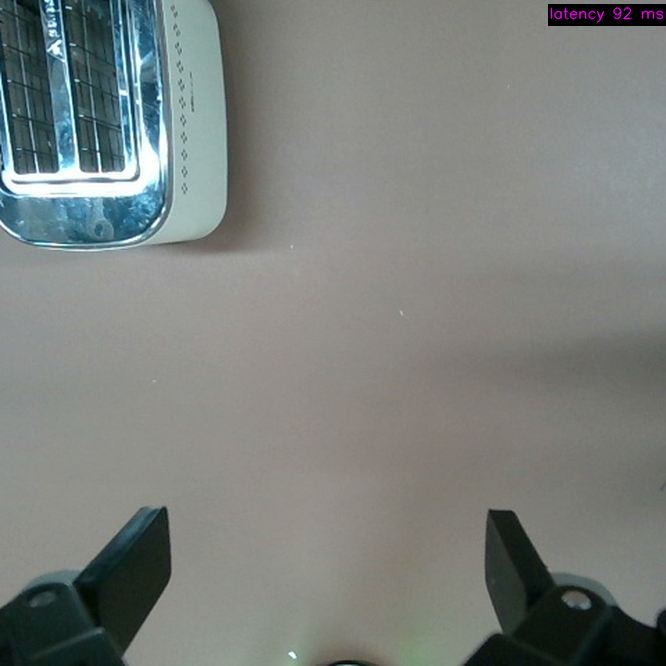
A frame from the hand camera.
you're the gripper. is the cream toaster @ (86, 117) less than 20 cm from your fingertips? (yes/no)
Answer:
no
